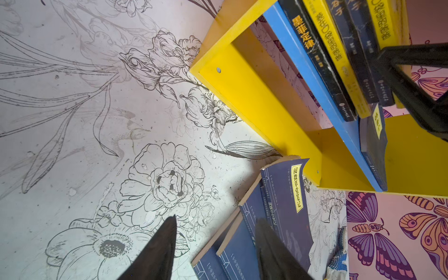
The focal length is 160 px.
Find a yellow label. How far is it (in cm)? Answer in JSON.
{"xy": [296, 167], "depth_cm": 32.6}
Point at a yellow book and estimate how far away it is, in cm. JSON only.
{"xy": [318, 10], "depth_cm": 15.1}
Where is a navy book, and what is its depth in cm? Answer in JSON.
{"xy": [237, 252], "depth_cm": 22.3}
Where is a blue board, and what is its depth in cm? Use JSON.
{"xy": [347, 128], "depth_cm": 26.0}
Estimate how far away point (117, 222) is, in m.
0.166
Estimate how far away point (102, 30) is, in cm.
18.5
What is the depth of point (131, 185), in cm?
17.9
